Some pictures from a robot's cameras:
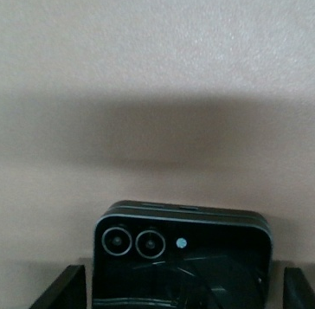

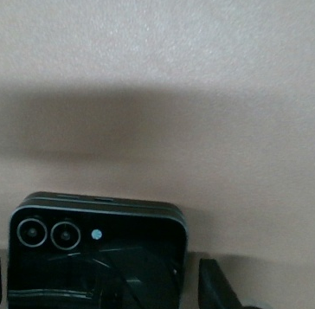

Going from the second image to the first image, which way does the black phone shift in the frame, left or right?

Right

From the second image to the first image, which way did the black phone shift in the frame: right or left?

Right

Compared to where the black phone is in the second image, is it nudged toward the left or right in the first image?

Right

